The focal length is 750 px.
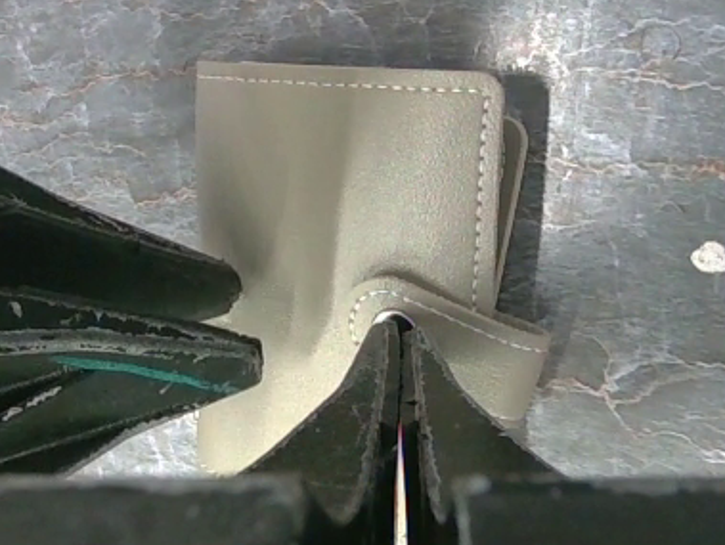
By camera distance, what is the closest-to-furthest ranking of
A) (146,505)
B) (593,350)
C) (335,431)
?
(146,505) < (335,431) < (593,350)

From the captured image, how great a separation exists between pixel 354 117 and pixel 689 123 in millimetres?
65

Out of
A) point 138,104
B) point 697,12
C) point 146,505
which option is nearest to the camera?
point 146,505

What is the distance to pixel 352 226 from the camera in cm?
15.8

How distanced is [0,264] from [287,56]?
0.077 m

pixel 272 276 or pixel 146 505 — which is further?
pixel 272 276

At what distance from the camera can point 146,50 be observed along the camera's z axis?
196 mm

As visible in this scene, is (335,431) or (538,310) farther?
(538,310)

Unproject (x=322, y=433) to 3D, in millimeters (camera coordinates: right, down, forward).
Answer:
(-5, 20, 93)

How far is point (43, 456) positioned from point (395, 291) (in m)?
0.076

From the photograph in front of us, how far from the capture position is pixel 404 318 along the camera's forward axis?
15.5 cm

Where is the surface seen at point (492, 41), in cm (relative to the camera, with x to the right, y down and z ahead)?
(2.6, -4.7, 14.9)

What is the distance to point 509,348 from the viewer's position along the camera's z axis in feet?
0.494

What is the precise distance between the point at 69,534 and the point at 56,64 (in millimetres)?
206

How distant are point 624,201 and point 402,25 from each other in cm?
5.9

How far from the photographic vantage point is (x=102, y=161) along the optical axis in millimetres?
214

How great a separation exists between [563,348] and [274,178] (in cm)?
7.3

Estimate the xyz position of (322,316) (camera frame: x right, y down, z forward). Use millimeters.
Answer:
(-9, 10, 169)

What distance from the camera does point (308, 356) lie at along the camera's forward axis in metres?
0.175

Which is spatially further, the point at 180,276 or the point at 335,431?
the point at 180,276

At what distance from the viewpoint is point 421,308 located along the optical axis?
153 millimetres

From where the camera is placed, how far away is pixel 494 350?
151 mm

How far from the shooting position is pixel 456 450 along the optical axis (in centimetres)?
8.6
